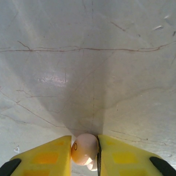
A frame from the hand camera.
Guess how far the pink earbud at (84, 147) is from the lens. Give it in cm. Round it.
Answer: 8
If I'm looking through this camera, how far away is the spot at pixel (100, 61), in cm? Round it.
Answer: 7
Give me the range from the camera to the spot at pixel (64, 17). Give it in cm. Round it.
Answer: 6
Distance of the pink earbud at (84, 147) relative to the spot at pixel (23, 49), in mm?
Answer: 63
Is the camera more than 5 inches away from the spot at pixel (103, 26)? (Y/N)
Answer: N
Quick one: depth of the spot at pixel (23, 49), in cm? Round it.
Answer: 7
